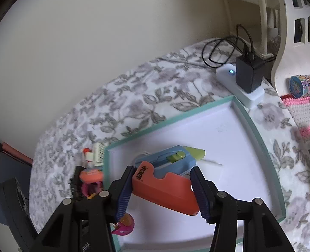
Please compute the straight-line distance between the tray at pixel (257,133) and the surface at (181,228). [millimeters]
=> 196 mm
how far is the surface at (132,146) from the surface at (131,236) in real life
[millimeters]
=> 194 mm
hey which is further back, the surface at (249,195) or the surface at (131,127)
=> the surface at (131,127)
I'd like the distance from the camera to the tray at pixel (257,133). [millimeters]
=> 161 mm
Let me know the depth of the surface at (129,224). [millimeters]
=> 140 mm
Could you work out the distance between the surface at (249,195) and the surface at (131,127)? [millimeters]
=> 279 mm
